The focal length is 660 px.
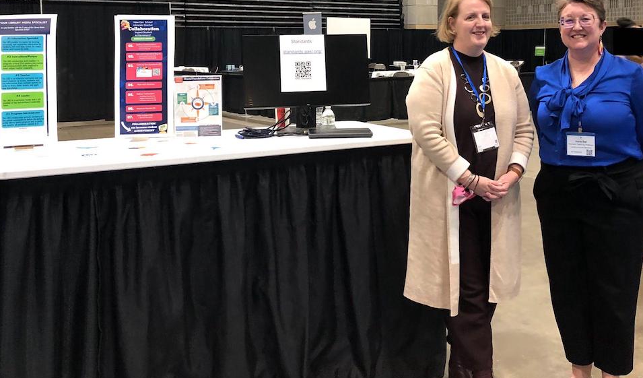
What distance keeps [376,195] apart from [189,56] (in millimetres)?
11554

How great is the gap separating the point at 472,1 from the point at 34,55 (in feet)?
4.78

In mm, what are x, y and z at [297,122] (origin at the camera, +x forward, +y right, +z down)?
(2633, -94, -266)

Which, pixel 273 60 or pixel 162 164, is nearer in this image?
pixel 162 164

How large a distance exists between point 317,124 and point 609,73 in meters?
1.16

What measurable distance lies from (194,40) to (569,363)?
1188 centimetres

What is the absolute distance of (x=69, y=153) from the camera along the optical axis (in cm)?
214

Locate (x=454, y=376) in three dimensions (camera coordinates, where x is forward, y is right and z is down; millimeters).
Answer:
(2331, 468, 661)

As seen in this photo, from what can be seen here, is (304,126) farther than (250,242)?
Yes

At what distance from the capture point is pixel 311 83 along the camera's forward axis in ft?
8.56

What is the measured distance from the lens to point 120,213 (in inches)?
77.0

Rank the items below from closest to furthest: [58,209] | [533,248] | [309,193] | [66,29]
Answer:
[58,209] → [309,193] → [533,248] → [66,29]

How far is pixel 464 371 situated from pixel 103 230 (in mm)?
1290

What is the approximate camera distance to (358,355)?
2.36 meters

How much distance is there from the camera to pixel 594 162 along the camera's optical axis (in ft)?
6.38

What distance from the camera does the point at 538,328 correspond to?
2.92 m

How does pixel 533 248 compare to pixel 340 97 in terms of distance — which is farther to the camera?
pixel 533 248

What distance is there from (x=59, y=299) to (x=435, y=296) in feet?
3.73

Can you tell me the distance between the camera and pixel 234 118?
1153cm

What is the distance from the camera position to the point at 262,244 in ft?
7.19

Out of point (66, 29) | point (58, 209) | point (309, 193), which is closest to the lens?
point (58, 209)

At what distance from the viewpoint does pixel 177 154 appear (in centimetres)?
205

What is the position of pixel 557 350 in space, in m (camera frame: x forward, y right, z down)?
(2.69, 0.96, 0.66)
